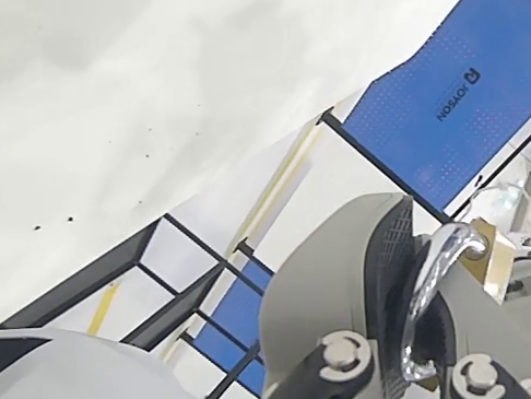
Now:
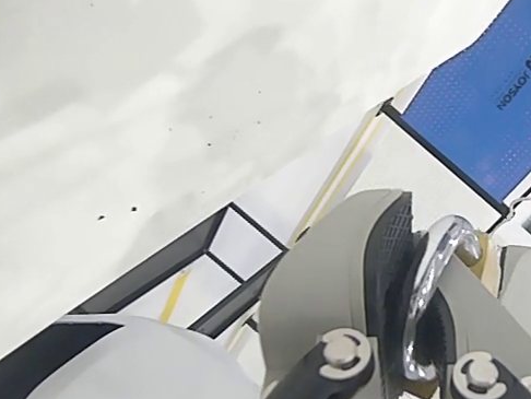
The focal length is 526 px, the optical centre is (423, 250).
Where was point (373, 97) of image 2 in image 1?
[314, 108]
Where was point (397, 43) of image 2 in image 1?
[335, 58]
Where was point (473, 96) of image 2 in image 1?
[414, 107]
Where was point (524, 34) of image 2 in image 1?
[464, 47]
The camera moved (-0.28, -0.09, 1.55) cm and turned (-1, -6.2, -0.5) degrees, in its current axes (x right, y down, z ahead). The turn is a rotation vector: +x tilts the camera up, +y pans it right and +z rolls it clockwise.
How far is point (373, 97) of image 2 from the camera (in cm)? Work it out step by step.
Same point in image 1: (314, 108)
Lens distortion: small
Corrected for the turn = (314, 108) rotated by (1, 6.2, 0.5) degrees = (373, 100)
Disparity in y = 100 - 97 = 3 px, too small to triangulate
Depth by eye ≈ 47.9 cm
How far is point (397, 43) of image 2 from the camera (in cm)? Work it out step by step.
Same point in image 1: (335, 58)
Lens distortion: small
Corrected for the turn = (335, 58) rotated by (1, 6.2, 0.5) degrees = (394, 49)
Disparity in y = 49 - 43 = 6 px, too small to triangulate
Depth by eye ≈ 38.8 cm
